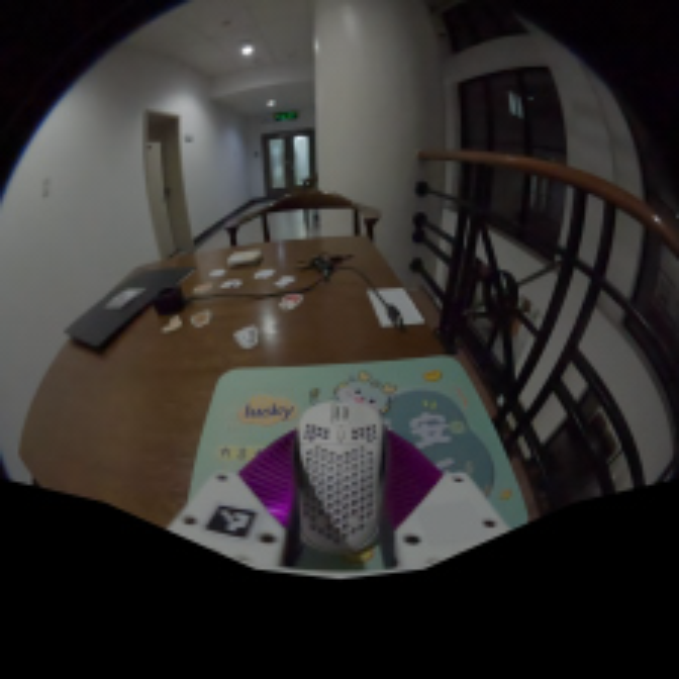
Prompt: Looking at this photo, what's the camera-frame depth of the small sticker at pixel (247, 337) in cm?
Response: 32.4 cm

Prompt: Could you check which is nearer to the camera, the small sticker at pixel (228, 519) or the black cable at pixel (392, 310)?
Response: The small sticker

